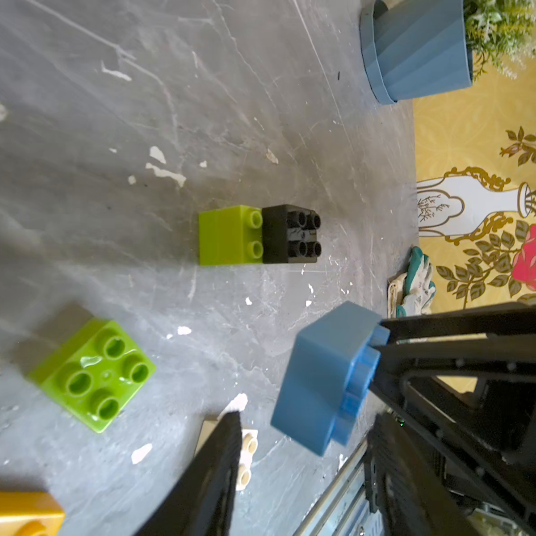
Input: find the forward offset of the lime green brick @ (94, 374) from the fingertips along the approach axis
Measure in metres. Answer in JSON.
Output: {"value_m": 0.026}
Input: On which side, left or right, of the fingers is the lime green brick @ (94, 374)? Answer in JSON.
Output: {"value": "left"}
